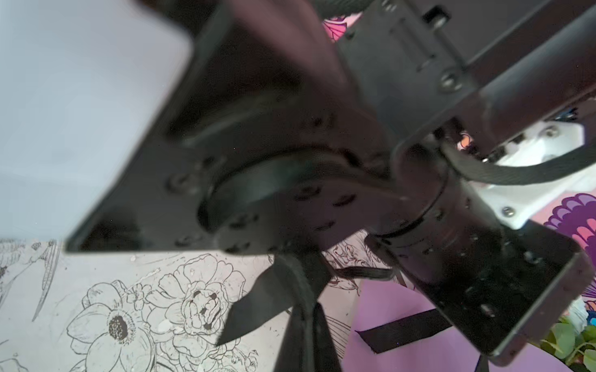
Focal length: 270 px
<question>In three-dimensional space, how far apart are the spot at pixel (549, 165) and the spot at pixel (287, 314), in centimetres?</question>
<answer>roughly 30.0 centimetres</answer>
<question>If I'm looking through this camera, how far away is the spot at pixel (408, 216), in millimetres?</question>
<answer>roughly 119 millimetres</answer>
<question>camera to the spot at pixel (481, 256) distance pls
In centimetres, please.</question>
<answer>roughly 14.1 centimetres</answer>
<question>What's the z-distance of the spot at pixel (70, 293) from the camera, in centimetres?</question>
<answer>roughly 29.5 centimetres</answer>
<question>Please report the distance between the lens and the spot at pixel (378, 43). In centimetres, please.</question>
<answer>roughly 9.0 centimetres</answer>
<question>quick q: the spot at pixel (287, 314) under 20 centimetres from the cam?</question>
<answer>no</answer>
